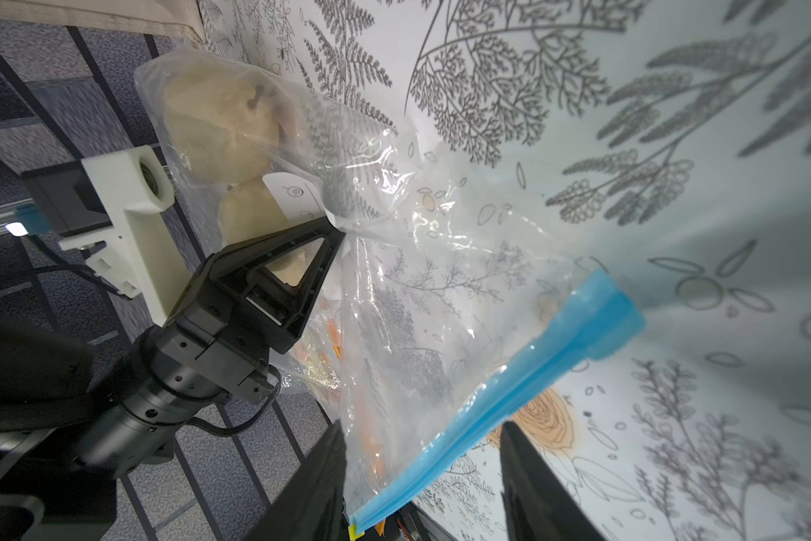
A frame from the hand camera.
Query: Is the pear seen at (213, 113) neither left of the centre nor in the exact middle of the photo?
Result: No.
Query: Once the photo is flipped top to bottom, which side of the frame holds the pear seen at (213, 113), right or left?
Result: Left.
